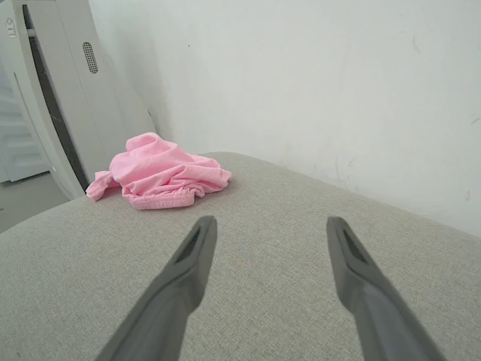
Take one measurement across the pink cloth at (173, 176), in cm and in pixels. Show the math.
Real span ≈ 17.7 cm
Edges: (110, 164), (224, 187)
Apparent span = sqrt((224 - 110)^2 + (187 - 164)^2) = 116 px
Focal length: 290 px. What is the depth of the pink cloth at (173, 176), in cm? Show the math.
Distance from the camera = focal length * real span / apparent span = 290 * 17.7 / 116 = 44.2 cm
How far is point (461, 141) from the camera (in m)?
0.467
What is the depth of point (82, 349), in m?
0.249
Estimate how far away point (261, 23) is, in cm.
64.5
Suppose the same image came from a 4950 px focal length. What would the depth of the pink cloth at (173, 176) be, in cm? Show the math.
Distance from the camera = focal length * real span / apparent span = 4950 * 17.7 / 116 = 755.3 cm
